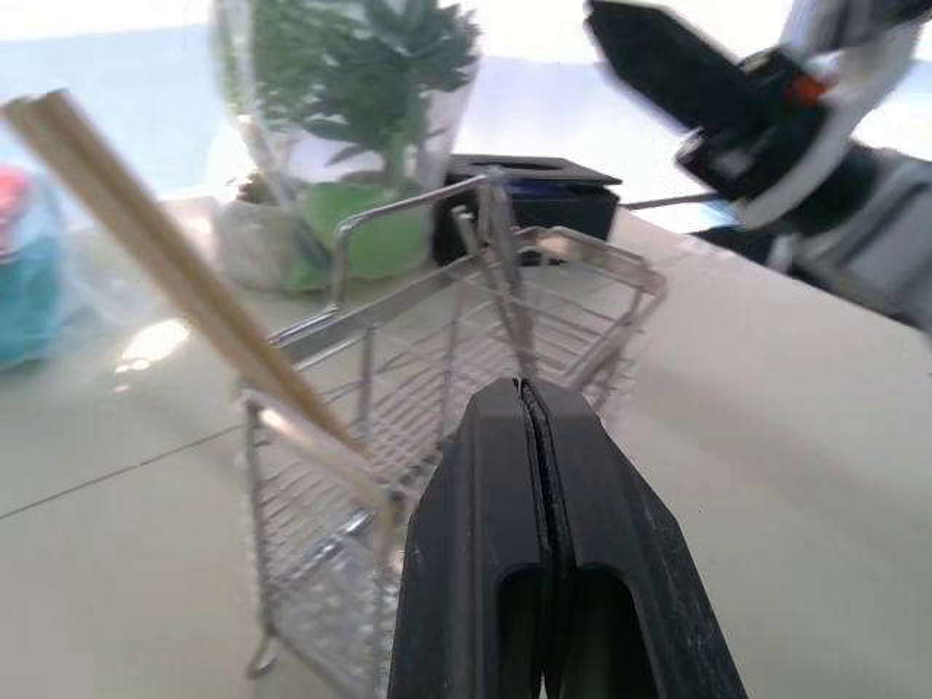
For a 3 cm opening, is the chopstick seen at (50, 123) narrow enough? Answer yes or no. Yes
